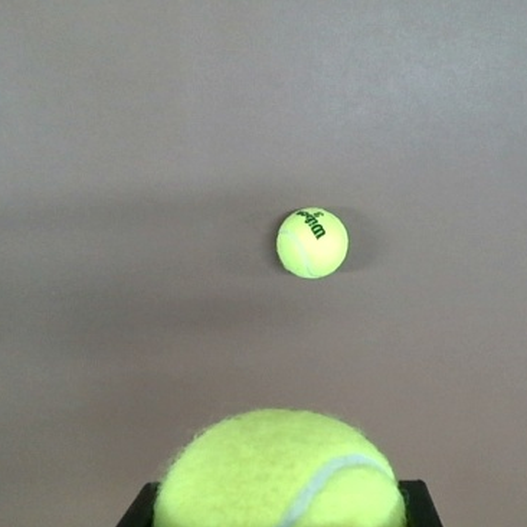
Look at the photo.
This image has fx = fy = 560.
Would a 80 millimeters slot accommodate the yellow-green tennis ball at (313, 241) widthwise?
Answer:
yes
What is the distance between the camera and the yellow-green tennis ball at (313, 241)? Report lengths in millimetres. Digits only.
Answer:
510
